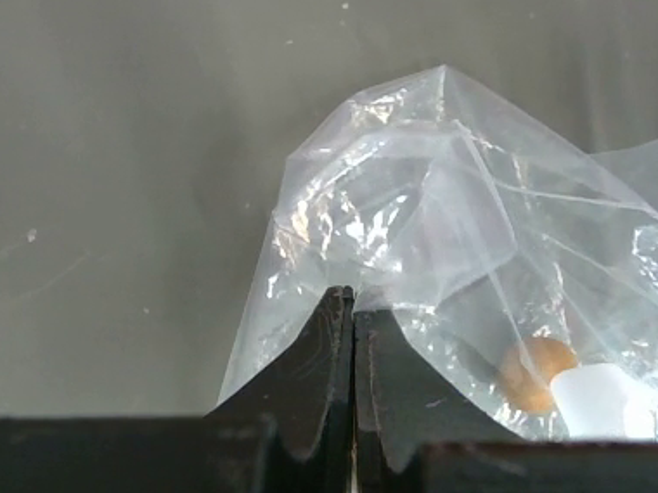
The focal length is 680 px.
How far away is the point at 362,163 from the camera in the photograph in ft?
0.554

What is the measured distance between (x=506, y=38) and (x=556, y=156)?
3.9 centimetres

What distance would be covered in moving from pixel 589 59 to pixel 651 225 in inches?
2.45

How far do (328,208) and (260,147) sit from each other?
2.2cm

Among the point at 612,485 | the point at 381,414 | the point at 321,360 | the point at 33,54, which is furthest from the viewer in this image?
the point at 33,54

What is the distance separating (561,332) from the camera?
0.207 metres

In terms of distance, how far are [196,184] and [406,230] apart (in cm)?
5.5

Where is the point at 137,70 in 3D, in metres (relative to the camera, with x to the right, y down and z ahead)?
(-0.040, -0.037, 0.143)

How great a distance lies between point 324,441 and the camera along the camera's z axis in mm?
74

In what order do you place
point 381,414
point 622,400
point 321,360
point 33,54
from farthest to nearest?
point 622,400 → point 33,54 → point 321,360 → point 381,414

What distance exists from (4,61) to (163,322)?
66mm

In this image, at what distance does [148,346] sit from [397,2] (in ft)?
0.337

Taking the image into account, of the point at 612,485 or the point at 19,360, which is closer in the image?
the point at 612,485

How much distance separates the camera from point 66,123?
0.457ft

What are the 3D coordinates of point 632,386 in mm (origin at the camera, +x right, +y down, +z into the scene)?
(102, 47, 224)

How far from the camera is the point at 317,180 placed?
166 millimetres

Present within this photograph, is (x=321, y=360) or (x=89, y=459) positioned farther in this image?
(x=321, y=360)

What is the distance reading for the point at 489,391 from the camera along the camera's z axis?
0.196 m

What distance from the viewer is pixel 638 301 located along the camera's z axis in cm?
22.2

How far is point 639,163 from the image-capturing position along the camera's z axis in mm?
215

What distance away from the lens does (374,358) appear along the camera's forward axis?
0.342 feet

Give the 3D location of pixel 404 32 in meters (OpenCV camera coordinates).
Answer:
(0.019, -0.054, 0.167)
